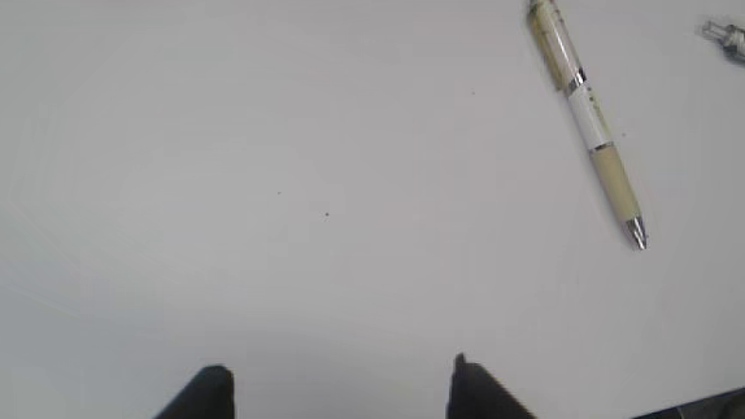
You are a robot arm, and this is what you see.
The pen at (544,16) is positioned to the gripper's right.
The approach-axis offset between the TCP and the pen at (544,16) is 0.24 metres.
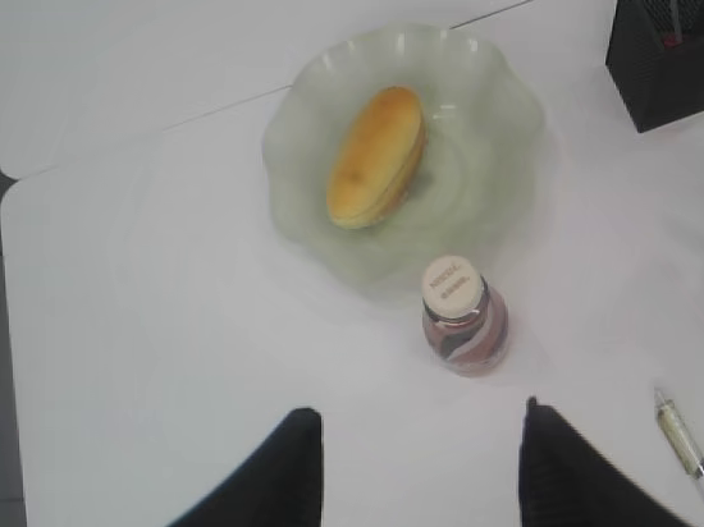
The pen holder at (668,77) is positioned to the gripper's right.
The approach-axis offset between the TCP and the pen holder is 0.36 metres.
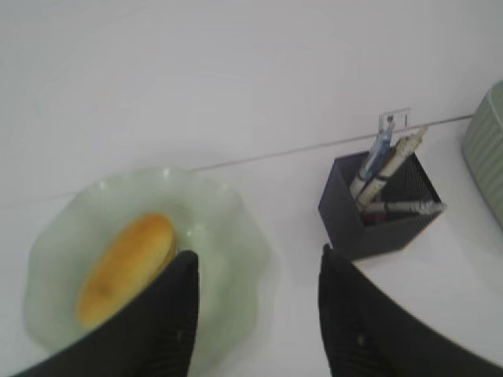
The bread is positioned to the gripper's left.
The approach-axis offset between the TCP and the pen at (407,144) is 0.21 metres.
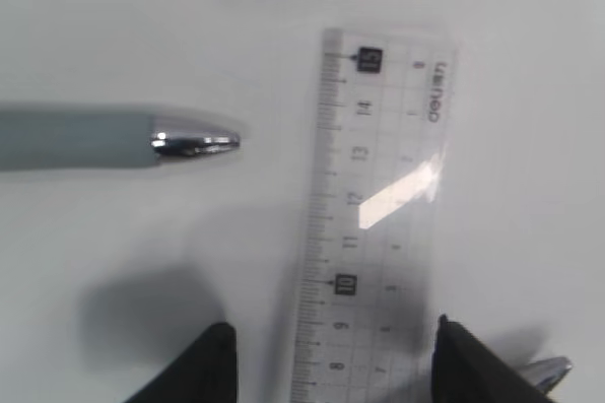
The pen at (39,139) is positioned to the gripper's left.
